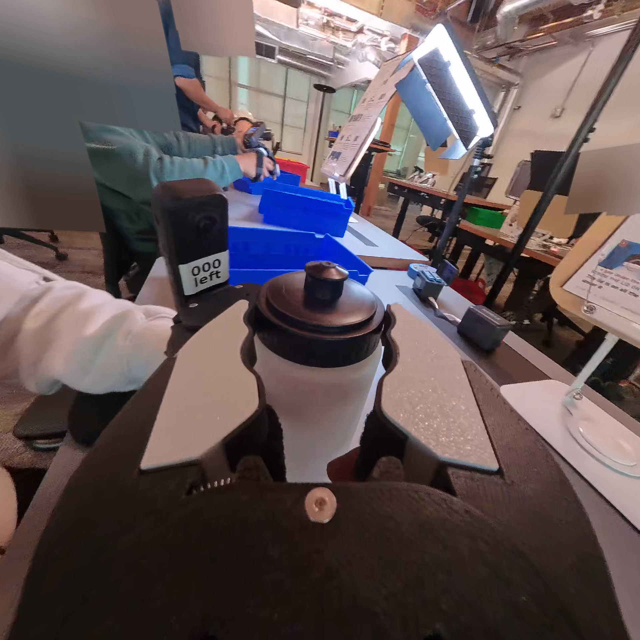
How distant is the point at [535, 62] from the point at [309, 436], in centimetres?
About 672.3 cm
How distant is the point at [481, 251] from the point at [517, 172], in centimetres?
About 122.0 cm
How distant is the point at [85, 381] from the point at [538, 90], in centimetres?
About 652.3 cm
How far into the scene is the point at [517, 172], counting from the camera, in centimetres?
About 252.4 cm
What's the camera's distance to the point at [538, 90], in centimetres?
About 422.3 cm
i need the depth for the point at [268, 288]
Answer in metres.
About 0.130 m
